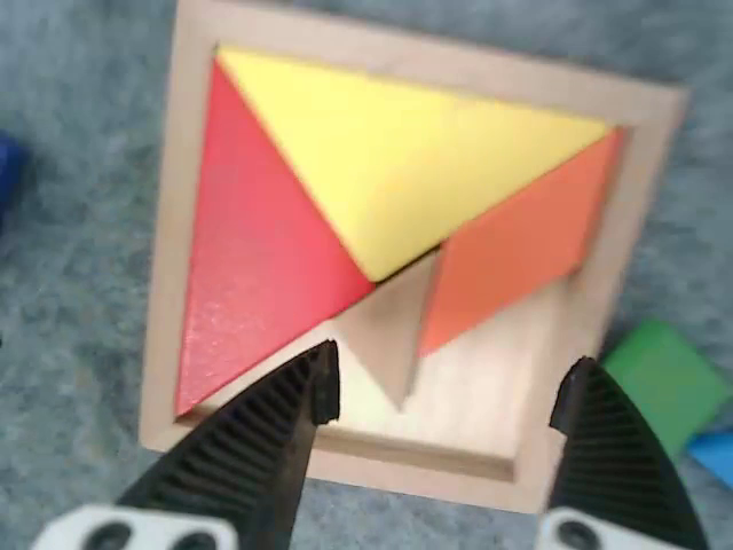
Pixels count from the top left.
Distance of the orange parallelogram at (521,248) from the lens?
=> approximately 0.133 meters
The point at (67,482) from the orange parallelogram at (521,248), distance?
=> approximately 0.157 meters
Along the viewing direction, how far away is the point at (354,488)?
=> approximately 0.163 meters
Need depth of the point at (455,515) from the camera.
=> approximately 0.165 meters
